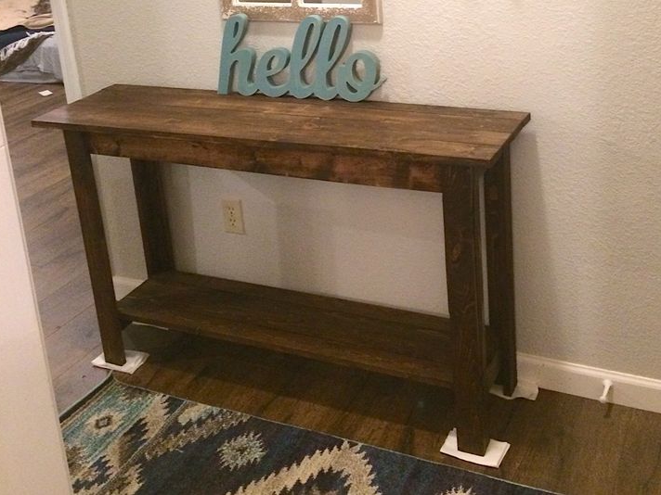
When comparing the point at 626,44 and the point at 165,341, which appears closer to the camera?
the point at 626,44

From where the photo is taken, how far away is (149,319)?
7.73 ft

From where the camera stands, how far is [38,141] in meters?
4.42

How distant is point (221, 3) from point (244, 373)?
1017 millimetres

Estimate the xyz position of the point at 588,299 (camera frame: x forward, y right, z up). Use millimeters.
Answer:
(2098, 642, -131)

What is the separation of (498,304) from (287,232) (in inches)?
25.6

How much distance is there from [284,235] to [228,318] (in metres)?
0.29

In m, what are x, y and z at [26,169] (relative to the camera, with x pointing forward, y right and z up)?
(4.04, -1.45, 0.37)

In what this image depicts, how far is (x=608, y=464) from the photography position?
1958 millimetres

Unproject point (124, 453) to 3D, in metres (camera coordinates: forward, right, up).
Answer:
(2.10, -0.51, -0.51)

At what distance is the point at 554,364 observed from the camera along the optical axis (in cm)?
221

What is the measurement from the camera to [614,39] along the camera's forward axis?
1.83 meters

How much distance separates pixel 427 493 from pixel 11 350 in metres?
1.13

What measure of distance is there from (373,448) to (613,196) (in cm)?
83

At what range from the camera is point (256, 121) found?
6.62 ft

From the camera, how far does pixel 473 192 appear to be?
1751 millimetres

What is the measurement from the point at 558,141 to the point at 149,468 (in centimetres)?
125

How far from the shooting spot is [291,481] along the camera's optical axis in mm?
1971

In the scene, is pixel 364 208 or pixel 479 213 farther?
pixel 364 208

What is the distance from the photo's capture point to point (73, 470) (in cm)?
206

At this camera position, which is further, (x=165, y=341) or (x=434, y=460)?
(x=165, y=341)

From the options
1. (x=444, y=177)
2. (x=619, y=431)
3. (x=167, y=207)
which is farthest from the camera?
(x=167, y=207)

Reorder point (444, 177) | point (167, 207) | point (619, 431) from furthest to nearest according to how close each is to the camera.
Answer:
point (167, 207) > point (619, 431) > point (444, 177)
